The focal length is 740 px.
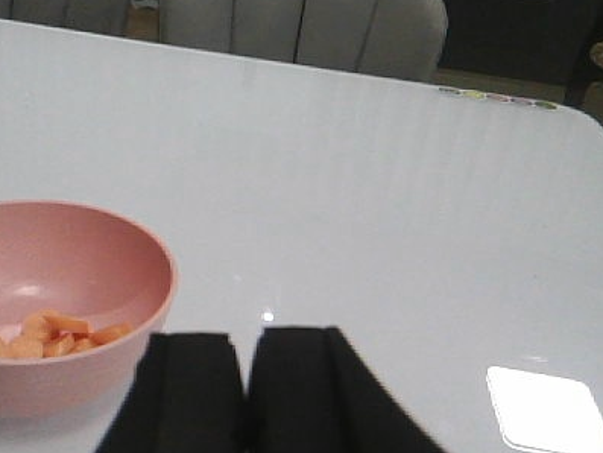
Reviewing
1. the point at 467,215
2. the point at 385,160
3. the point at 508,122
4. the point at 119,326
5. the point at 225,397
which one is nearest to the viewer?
the point at 225,397

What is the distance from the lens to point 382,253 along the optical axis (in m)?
0.526

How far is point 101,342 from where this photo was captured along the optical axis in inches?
14.55

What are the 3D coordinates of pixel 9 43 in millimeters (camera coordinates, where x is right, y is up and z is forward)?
(-328, 206, 808)

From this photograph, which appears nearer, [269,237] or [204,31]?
[269,237]

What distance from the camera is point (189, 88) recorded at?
0.766 meters

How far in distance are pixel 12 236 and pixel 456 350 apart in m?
0.259

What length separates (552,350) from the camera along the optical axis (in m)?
0.461

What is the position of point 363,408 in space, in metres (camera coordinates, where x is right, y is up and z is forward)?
(0.008, -0.023, 0.098)

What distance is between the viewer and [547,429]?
1.308 feet

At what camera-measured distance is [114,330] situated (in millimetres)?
373

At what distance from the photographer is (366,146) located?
694 millimetres

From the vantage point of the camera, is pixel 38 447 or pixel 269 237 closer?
pixel 38 447

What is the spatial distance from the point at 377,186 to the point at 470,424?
26.8 centimetres

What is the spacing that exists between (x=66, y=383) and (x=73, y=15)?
107.1 centimetres

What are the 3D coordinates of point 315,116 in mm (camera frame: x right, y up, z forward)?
(14, 111, 748)

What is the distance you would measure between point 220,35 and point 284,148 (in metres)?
0.628

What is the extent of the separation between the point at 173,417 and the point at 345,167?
0.555 m

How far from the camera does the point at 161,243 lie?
379 mm

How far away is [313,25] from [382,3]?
122mm

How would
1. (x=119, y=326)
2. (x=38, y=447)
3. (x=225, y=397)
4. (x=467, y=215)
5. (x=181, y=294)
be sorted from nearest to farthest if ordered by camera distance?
(x=225, y=397) < (x=38, y=447) < (x=119, y=326) < (x=181, y=294) < (x=467, y=215)

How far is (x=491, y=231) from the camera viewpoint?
58.4 cm

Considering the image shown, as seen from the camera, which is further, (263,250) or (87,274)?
(263,250)
